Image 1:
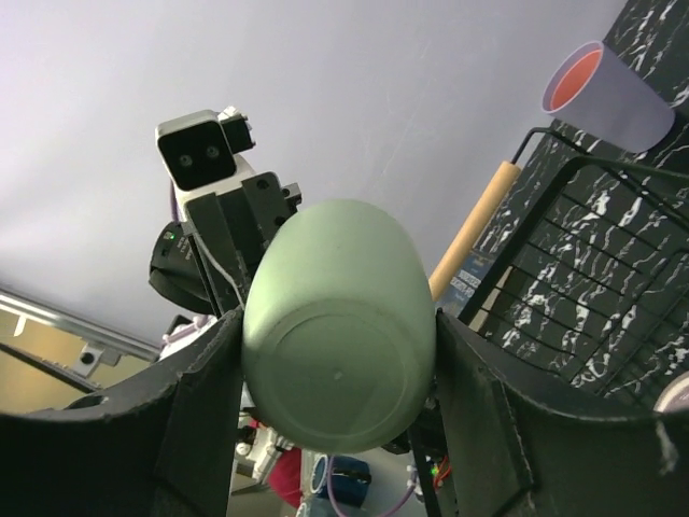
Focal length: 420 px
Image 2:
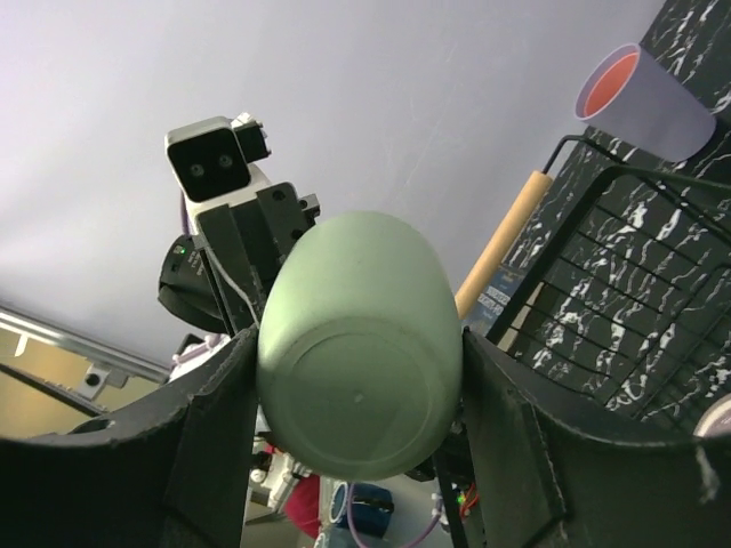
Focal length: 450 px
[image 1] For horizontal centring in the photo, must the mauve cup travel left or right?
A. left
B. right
A.

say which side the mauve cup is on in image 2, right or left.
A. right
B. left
A.

